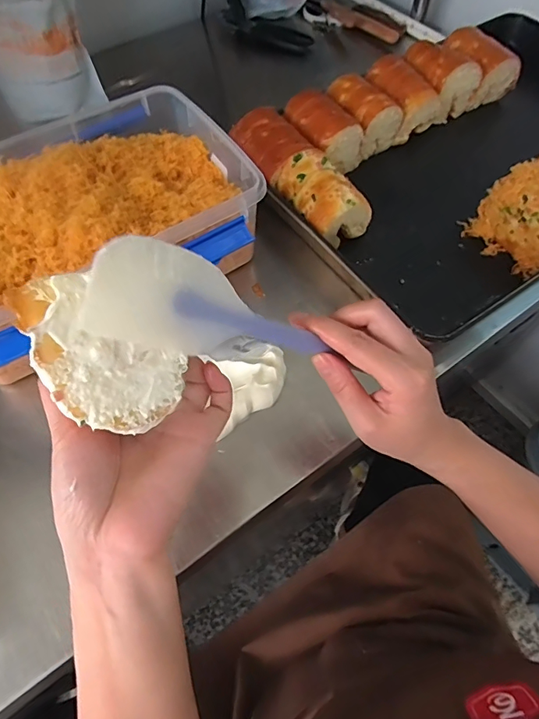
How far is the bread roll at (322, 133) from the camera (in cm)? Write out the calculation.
Endpoints: (294, 95), (361, 160)
Actual span ≈ 12.4 cm
Span in the image = √((361 − 294)² + (160 − 95)²) = 93 px
Focal length ≈ 450 px
Distance = focal length × actual span / span in the image = 450 × 12.4 / 93 = 60.0 cm
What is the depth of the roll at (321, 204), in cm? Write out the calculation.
Endpoints: (287, 159), (363, 235)
Actual span ≈ 12.7 cm
Span in the image = √((363 − 287)² + (235 − 159)²) = 107 px
Distance = focal length × actual span / span in the image = 450 × 12.7 / 107 = 53.4 cm
